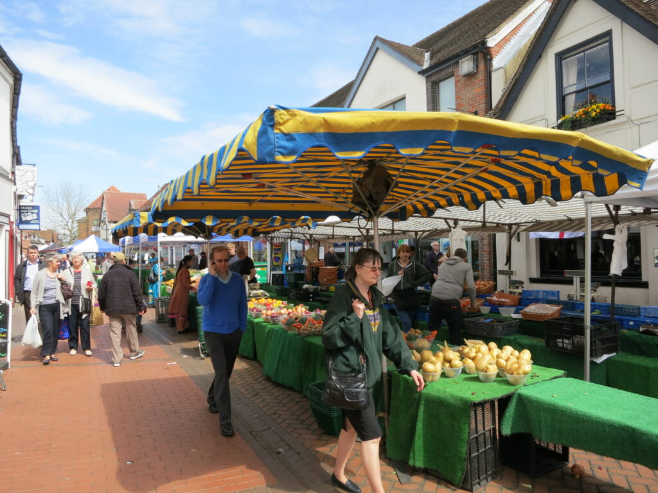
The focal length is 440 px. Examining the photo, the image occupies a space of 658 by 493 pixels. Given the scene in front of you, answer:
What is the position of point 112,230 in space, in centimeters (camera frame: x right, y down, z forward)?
(-400, -29, 810)

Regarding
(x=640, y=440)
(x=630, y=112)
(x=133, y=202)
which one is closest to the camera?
(x=640, y=440)

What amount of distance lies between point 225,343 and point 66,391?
3.17 metres

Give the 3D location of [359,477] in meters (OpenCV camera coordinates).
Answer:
(0.26, 1.96, 3.70)

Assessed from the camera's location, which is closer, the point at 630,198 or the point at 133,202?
the point at 630,198

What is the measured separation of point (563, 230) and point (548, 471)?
6.69 m

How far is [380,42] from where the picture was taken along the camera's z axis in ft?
56.1

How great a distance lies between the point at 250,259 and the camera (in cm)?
930

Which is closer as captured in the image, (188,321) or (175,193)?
(175,193)

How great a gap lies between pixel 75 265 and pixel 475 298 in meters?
7.26

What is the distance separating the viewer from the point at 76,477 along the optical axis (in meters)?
3.79

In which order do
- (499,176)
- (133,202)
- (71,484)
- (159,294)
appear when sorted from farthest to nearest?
(133,202), (159,294), (499,176), (71,484)

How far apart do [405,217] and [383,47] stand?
12.8 meters

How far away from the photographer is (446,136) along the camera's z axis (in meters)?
2.73

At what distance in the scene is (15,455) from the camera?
4180 mm

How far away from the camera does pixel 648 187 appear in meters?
4.24

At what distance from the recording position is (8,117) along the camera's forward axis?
50.0 feet

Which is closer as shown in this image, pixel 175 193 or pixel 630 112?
pixel 175 193

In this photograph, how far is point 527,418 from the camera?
3.38 meters

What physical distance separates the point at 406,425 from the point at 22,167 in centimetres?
2363

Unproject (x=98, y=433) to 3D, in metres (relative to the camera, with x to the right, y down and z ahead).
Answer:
(-2.48, 2.01, 4.70)

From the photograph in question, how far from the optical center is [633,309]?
6426 mm

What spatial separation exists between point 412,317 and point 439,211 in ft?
10.8
